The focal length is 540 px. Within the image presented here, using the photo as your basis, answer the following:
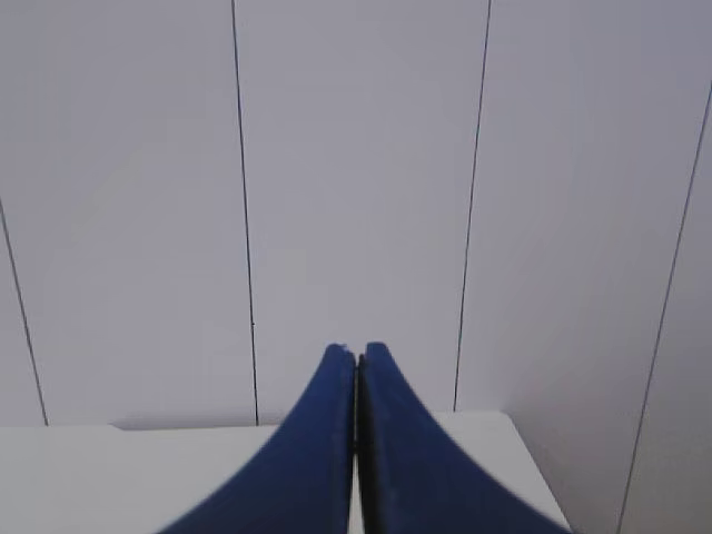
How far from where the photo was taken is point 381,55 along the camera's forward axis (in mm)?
839

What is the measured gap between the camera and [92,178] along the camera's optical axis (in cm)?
87.4

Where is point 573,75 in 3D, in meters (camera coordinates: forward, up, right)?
(0.866, 0.270, 0.339)

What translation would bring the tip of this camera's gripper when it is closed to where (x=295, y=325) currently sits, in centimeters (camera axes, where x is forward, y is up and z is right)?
(86.1, -11.7, -11.2)

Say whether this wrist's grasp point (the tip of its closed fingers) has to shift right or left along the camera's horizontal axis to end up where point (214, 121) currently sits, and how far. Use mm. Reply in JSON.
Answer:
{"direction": "left", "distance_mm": 224}

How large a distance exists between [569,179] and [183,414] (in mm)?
817

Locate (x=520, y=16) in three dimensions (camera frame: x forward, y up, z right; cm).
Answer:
(83.3, 34.9, 24.5)

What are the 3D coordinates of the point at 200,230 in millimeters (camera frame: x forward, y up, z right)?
(911, 26, -262)

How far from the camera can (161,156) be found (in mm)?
868

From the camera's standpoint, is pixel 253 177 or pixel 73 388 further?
pixel 73 388

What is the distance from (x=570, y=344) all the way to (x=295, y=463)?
1061 millimetres

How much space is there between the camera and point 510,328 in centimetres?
101.9

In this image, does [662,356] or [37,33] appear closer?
[37,33]

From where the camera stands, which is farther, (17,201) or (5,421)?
(5,421)

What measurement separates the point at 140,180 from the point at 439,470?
894 mm

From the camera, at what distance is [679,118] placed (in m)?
0.900

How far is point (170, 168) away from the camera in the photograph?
0.875m

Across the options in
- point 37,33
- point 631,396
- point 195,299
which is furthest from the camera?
point 631,396

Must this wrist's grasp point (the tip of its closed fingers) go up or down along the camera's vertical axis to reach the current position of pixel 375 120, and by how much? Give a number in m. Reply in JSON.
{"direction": "up", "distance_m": 0.226}

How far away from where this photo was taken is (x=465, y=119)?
2.880 feet

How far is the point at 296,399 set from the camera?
104.1 cm

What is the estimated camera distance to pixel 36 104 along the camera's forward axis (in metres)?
0.837

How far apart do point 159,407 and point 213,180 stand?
1.487 ft

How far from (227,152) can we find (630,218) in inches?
27.32

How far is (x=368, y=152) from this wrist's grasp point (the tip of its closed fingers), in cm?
78.5

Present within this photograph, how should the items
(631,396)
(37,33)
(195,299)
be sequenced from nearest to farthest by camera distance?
(37,33) → (195,299) → (631,396)

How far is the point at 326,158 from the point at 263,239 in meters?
0.175
